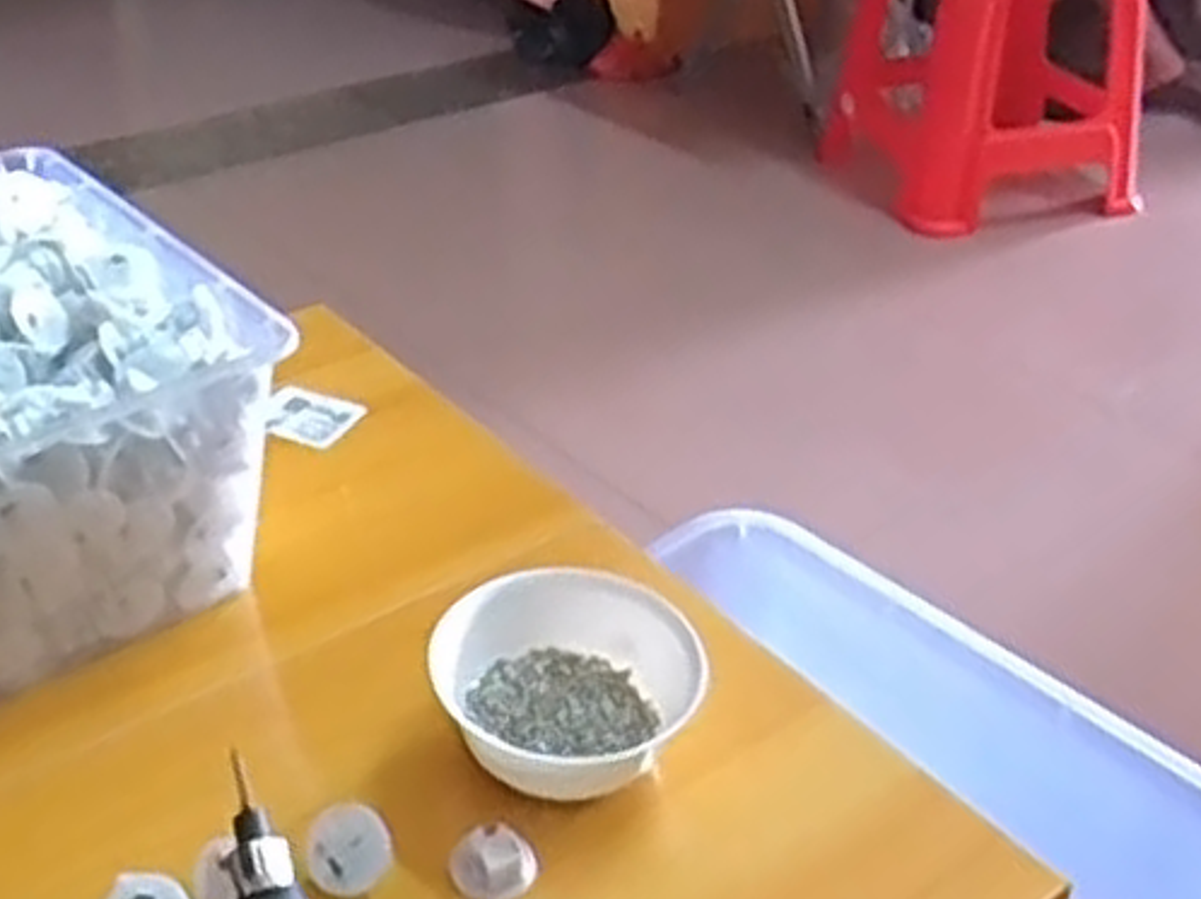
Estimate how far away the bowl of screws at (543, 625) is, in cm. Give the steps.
Endpoints: (429, 683), (710, 683)
Actual size ≈ 12.4 cm
Size in the image = 710 - 429 = 281 px
Focal length ≈ 1500 px
Depth = focal length · actual size / size in the image = 1500 · 12.4 / 281 = 66.2 cm
